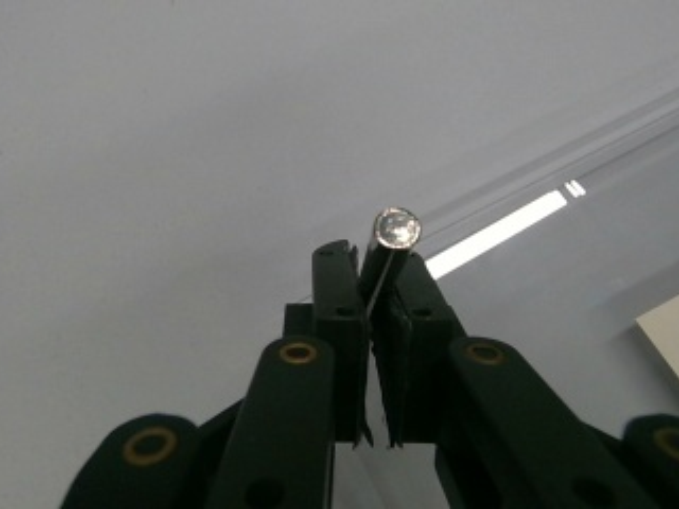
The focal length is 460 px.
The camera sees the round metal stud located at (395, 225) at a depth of 3.1 in.
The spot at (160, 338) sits 5.2 in from the camera.
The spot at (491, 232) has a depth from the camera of 5.8 in.
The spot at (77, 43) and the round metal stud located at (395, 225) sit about 6.7 in from each other.
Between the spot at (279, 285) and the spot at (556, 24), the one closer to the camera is the spot at (279, 285).
